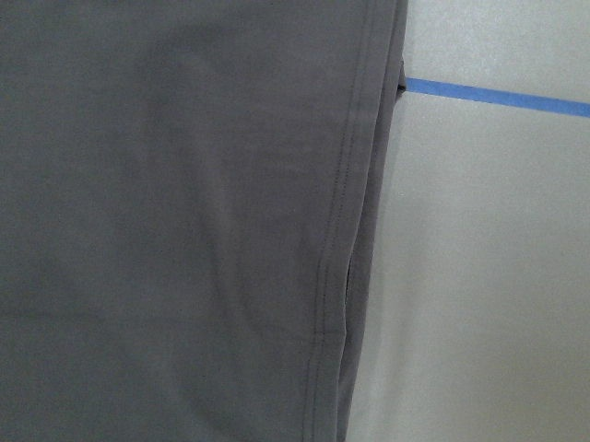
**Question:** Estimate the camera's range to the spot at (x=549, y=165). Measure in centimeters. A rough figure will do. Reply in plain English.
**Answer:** The spot at (x=549, y=165) appears at a camera distance of 29cm.

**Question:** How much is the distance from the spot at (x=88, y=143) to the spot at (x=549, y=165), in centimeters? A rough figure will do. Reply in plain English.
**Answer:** The distance separating the spot at (x=88, y=143) and the spot at (x=549, y=165) is roughly 32cm.

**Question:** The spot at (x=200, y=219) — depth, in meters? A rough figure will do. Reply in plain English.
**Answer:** The spot at (x=200, y=219) is at a depth of 0.29m.

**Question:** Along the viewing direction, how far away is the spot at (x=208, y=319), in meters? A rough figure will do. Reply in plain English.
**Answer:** In this image, the depth of the spot at (x=208, y=319) is roughly 0.28m.

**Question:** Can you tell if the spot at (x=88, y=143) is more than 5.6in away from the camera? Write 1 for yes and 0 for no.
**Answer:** 1

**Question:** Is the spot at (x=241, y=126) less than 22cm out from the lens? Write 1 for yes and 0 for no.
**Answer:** 0

